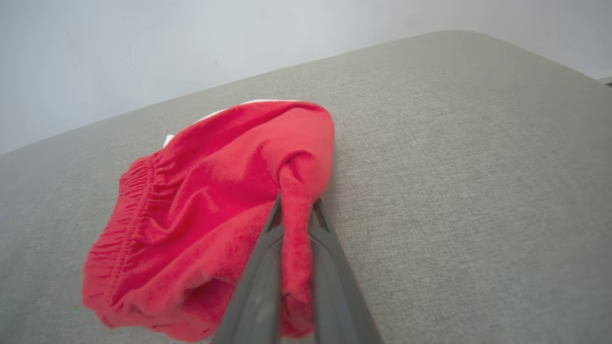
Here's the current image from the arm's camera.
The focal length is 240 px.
Judging by depth only, is the point at x=471, y=45 nearer to the viewer than the point at x=430, y=223?
A: No B: Yes

A

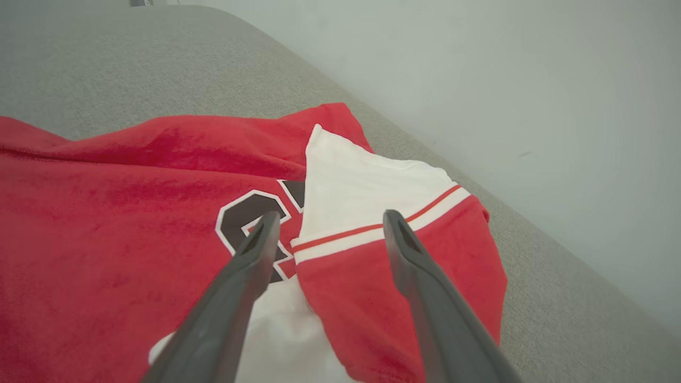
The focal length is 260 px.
Judging by depth only, is the point at x=523, y=176 nearer to the viewer than the point at x=136, y=41?
A: Yes B: No

B

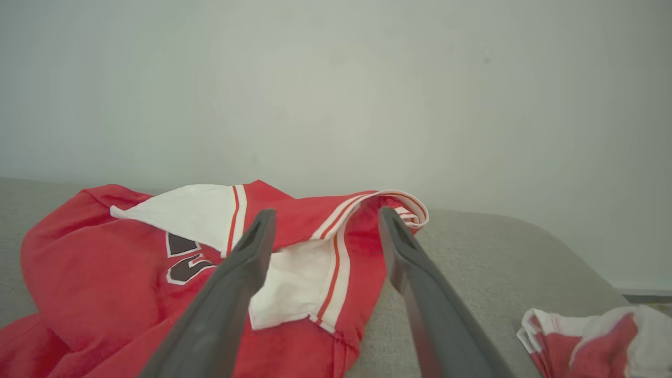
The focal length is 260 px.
Judging by depth only, is the point at x=606, y=157 nearer to the viewer than the point at x=276, y=277?
A: Yes B: No

B

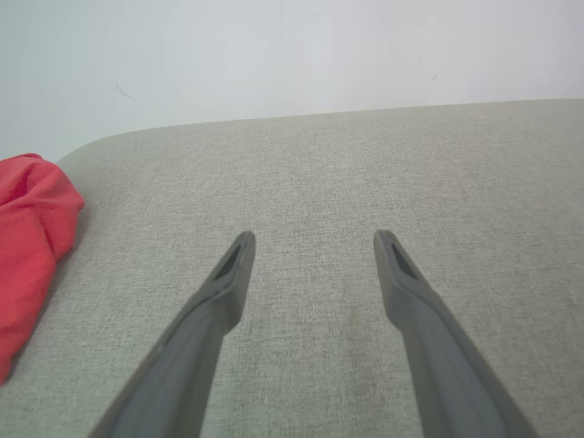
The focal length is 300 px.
Judging by depth only, is the point at x=212, y=129 nearer to the viewer than the point at x=427, y=326?
A: Yes B: No

B

